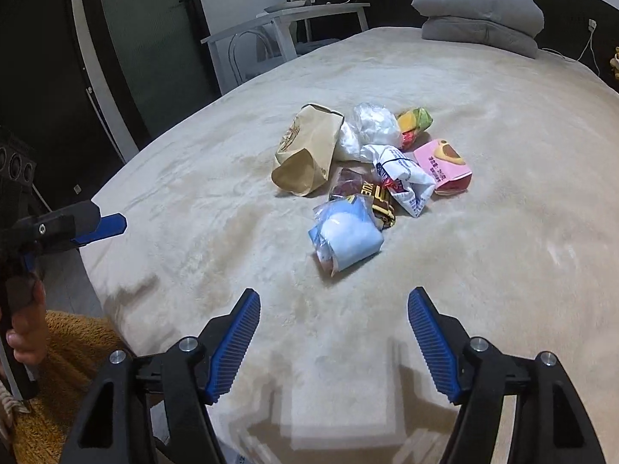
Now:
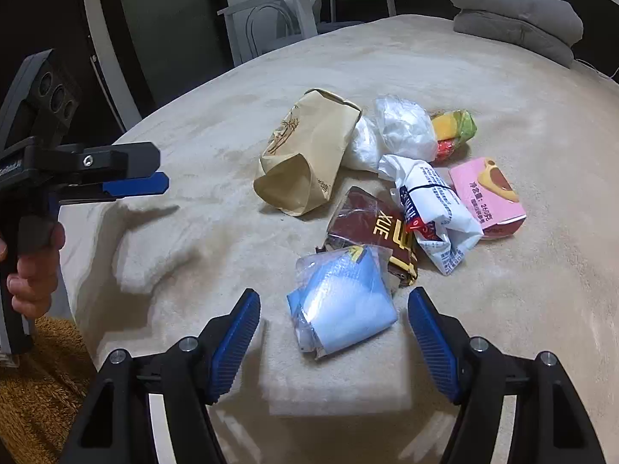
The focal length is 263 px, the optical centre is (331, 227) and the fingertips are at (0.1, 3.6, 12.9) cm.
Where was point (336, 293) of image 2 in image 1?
[341, 221]
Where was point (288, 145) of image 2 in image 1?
[294, 145]
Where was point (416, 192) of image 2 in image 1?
[387, 164]
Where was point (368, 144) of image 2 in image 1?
[351, 140]
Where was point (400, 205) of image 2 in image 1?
[378, 177]
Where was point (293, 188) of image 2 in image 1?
[301, 175]
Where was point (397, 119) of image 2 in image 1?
[370, 119]
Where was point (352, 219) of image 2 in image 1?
[346, 186]
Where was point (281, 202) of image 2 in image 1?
[292, 186]
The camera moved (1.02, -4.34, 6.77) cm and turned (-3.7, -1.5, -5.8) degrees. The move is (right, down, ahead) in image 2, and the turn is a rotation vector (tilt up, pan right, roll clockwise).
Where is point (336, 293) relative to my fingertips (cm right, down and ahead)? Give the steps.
Same point in image 1: (341, 221)
Lens distortion: small
Without the rotation = (341, 221) rotated by (3.7, 1.5, 5.8) degrees = (349, 205)
Shift in y = 205 - 293 = -88 px
Pixels from centre = 205 - 227 = -22 px
Depth = (focal length * move down - pixels from centre * move ahead) / shift = (263 * (-4.34) - (-22) * 6.77) / (-88) = (-1141.42 - (-148.94)) / (-88) = -992.48 / (-88) = 11.3 cm
Right of the camera = (x - centre x) * depth / focal length = (336 - 331) * 11.3 / 263 = 0.2 cm
Down from the camera = (y - centre y) * depth / focal length = (293 - 227) * 11.3 / 263 = 2.8 cm
Offset = (right, down, depth) - fingertips = (0.2, 2.8, 11.3) - (0.1, 3.6, 12.9) = (0.1, -0.8, -1.6) cm
Would closing now pinch that exact spot? maybe
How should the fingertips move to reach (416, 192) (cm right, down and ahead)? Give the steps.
Same point in image 1: (387, 164)
Lens distortion: small
Without the rotation = (387, 164) rotated by (3.7, 1.5, 5.8) degrees = (402, 152)
Shift in y = 152 - 192 = -40 px
Pixels from centre = 152 - 227 = -75 px
Depth = (focal length * move down - pixels from centre * move ahead) / shift = (263 * (-4.34) - (-75) * 6.77) / (-40) = (-1141.42 - (-507.75)) / (-40) = -633.67 / (-40) = 15.8 cm
Right of the camera ≈ 5.3 cm
Down from the camera ≈ -2.2 cm
Offset = (right, down, depth) - fingertips = (5.3, -2.2, 15.8) - (0.1, 3.6, 12.9) = (5.2, -5.8, 2.9) cm
Would closing now pinch that exact spot? no
